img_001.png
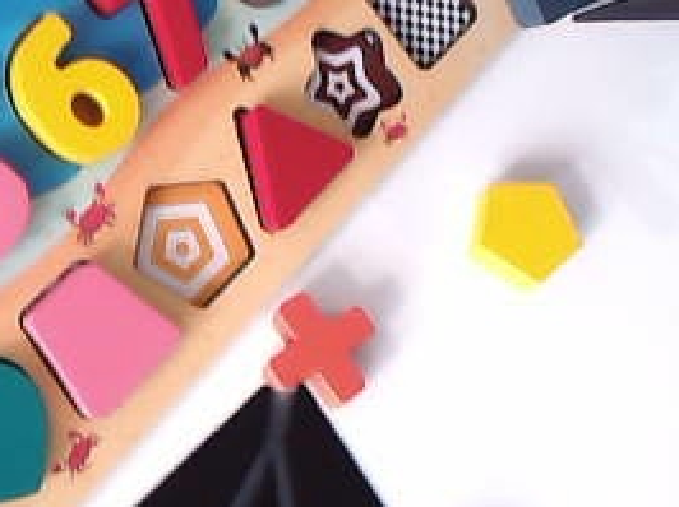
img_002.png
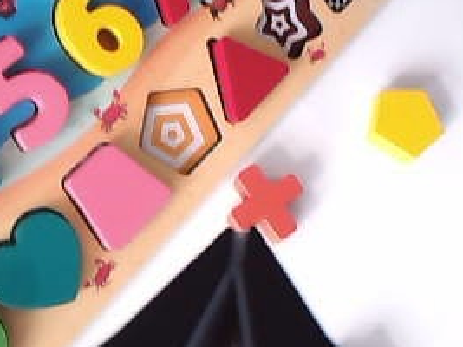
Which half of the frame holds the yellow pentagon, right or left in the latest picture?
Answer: Right
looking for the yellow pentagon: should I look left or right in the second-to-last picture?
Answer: Right
